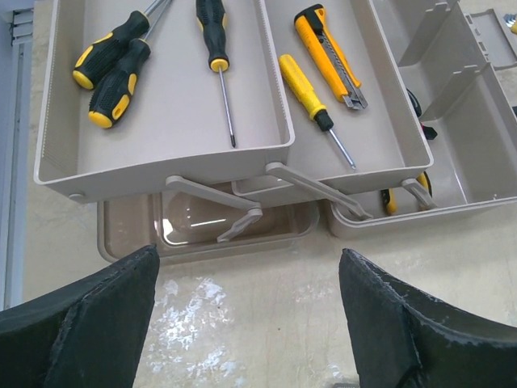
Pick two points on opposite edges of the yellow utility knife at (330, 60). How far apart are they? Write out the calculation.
Actual size ~ 2.9 cm
Edge pixels: (318, 67), (343, 54)
Apparent size = sqrt((343 - 318)**2 + (67 - 54)**2) = 28 px
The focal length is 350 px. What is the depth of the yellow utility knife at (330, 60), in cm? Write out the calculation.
Depth = focal length * actual size / apparent size = 350 * 2.9 / 28 = 36.2 cm
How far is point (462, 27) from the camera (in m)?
0.421
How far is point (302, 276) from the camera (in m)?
0.421
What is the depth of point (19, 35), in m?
0.594
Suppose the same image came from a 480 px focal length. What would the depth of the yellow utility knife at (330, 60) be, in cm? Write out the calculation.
Depth = focal length * actual size / apparent size = 480 * 2.9 / 28 = 49.7 cm
